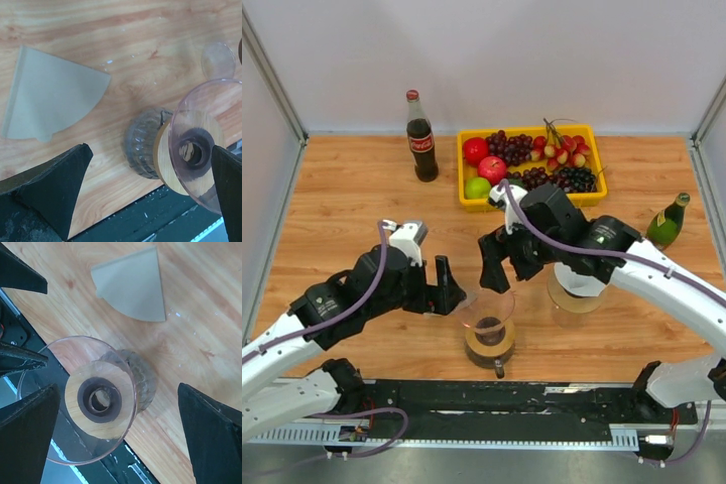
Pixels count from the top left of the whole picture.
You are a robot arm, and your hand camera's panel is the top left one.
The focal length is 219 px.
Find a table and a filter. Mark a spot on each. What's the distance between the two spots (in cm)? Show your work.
Table: pixel (144, 30), depth ~ 34.0 cm
Filter: pixel (51, 95), depth ~ 28.3 cm
Difference across the image ~ 16.2 cm
Depth difference = 34.0 - 28.3 = 5.7 cm
Distance = sqrt(difference across the image**2 + depth difference**2) = sqrt(16.2**2 + 5.7**2) = 17.2 cm
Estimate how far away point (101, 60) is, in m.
0.312
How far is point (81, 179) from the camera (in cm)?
13.8
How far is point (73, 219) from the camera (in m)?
0.299
